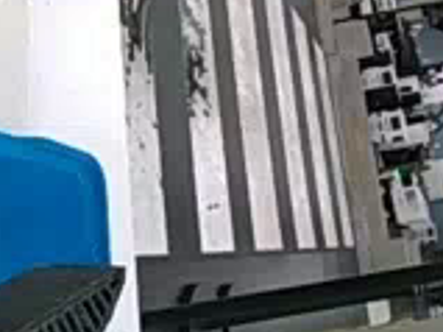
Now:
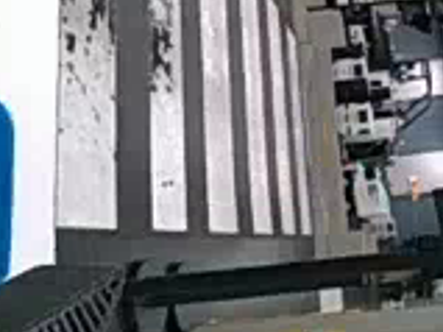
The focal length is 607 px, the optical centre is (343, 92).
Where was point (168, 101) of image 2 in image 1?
[207, 125]
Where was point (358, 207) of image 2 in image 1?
[397, 215]
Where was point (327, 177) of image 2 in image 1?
[365, 186]
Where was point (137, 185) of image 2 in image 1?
[184, 210]
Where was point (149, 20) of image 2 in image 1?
[183, 47]
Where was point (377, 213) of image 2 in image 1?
[416, 219]
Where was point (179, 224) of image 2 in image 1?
[227, 245]
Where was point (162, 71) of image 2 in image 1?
[199, 96]
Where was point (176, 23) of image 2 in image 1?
[209, 48]
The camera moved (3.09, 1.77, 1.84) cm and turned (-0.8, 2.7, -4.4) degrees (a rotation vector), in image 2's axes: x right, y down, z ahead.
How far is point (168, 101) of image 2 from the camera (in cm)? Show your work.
Match in image 1: (207, 125)
Lens distortion: small
With the camera's turn undone = (207, 125) rotated by (0.8, -2.7, 4.4) degrees = (175, 105)
Shift in x = 175 - 168 = 7 px, too small to triangulate
Depth by eye ≈ 294.2 cm
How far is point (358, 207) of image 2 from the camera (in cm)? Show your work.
Match in image 1: (397, 215)
Lens distortion: small
With the camera's turn undone = (397, 215) rotated by (0.8, -2.7, 4.4) degrees = (359, 209)
Shift in y = 209 - 207 = 2 px, too small to triangulate
Depth by eye ≈ 940.1 cm
